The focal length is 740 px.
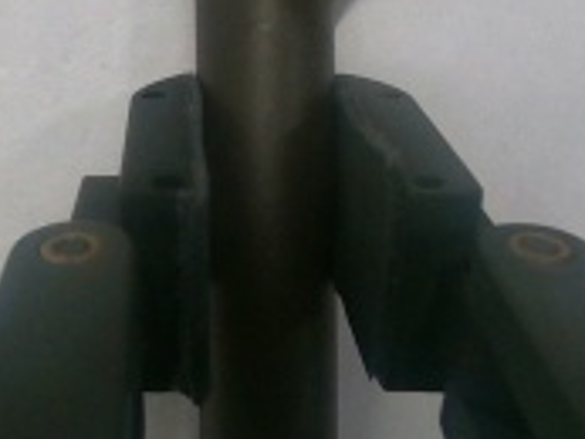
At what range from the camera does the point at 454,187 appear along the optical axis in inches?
3.16

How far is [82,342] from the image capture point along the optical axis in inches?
2.52

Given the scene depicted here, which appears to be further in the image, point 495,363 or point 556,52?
point 556,52

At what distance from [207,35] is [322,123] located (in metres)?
0.018

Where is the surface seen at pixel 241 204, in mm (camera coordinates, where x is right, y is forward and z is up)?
(-7, 92, 2)

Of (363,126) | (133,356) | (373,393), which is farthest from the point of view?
(373,393)

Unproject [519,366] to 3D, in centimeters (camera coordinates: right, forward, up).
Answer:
(2.1, 7.1, -1.4)

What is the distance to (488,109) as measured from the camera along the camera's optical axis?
0.116 m

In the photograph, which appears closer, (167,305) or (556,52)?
(167,305)

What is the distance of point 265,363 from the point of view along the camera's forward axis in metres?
0.094

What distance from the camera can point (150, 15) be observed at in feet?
0.350

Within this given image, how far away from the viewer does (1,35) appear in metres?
0.103

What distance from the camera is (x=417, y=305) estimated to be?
0.084 metres

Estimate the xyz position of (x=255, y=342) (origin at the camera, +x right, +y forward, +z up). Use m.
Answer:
(-0.005, 0.094, -0.016)

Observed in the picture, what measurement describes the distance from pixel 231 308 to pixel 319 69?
3.3 centimetres

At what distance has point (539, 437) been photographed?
0.067 metres

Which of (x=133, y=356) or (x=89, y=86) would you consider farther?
(x=89, y=86)

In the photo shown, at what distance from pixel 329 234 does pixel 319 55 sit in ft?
0.075

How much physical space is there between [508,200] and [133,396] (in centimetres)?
7.3

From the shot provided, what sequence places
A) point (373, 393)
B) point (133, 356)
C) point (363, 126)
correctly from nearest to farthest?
point (133, 356) < point (363, 126) < point (373, 393)

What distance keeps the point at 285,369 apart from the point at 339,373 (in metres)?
0.015

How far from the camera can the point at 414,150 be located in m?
0.086
